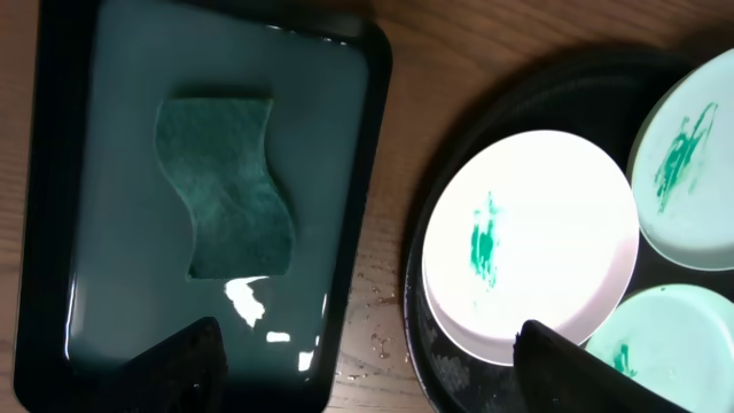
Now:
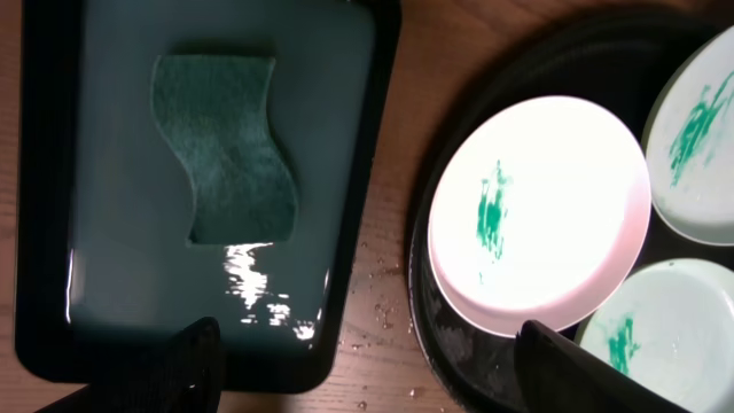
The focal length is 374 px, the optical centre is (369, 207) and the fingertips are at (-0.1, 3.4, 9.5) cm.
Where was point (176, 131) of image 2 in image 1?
[177, 170]
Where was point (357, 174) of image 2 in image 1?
[352, 208]
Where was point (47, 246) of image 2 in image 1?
[49, 280]
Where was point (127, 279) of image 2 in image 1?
[127, 313]
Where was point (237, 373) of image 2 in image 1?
[236, 402]
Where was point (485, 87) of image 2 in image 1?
[475, 122]
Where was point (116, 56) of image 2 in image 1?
[121, 101]
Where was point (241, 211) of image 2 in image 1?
[239, 246]
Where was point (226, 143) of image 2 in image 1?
[225, 180]
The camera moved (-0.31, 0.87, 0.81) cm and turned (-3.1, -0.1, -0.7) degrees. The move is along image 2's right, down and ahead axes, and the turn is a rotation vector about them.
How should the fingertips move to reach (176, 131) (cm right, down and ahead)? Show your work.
In image 1: (177, 170)
Lens distortion: small, but the parallax is too slight for a reliable depth
Estimated depth ≈ 23.0 cm
Right of the camera = (x - centre x) * depth / focal length = (176 - 369) * 23.0 / 374 = -11.9 cm
Down from the camera = (y - centre y) * depth / focal length = (131 - 207) * 23.0 / 374 = -4.7 cm
Offset = (right, down, depth) - fingertips = (-11.9, -4.7, 23.0) - (-0.1, 3.4, 9.5) = (-11.8, -8.1, 13.5) cm
Between the fingers? no
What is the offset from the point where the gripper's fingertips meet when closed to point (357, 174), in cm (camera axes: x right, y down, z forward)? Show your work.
In image 1: (352, 208)
Lens distortion: small, but the parallax is too slight for a reliable depth
Estimated depth ≈ 26.6 cm
Right of the camera = (x - centre x) * depth / focal length = (357 - 369) * 26.6 / 374 = -0.9 cm
Down from the camera = (y - centre y) * depth / focal length = (174 - 207) * 26.6 / 374 = -2.3 cm
Offset = (right, down, depth) - fingertips = (-0.9, -2.3, 26.6) - (-0.1, 3.4, 9.5) = (-0.8, -5.7, 17.1) cm
Between the fingers? no
